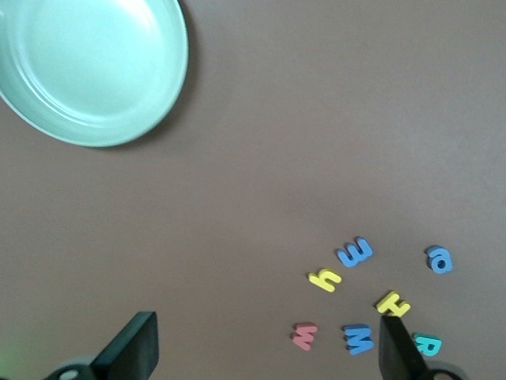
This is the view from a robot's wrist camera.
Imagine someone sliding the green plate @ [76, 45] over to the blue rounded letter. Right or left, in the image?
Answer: right
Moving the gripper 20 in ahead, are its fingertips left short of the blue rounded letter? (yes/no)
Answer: no
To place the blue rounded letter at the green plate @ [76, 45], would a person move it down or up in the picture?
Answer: up
